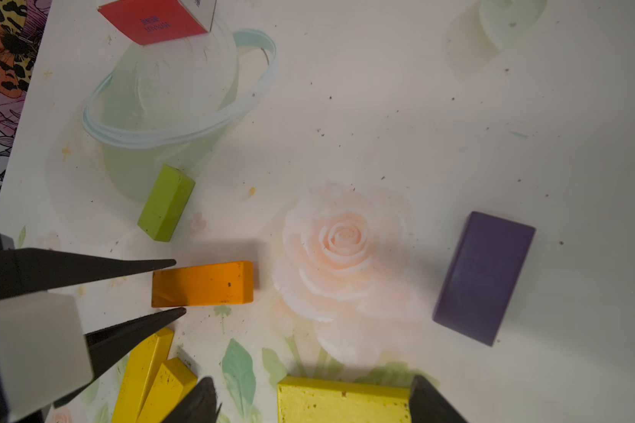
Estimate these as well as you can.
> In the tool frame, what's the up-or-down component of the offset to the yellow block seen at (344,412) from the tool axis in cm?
7.3 centimeters down
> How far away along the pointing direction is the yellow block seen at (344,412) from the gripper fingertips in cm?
3.4 centimeters
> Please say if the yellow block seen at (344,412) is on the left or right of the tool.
Right
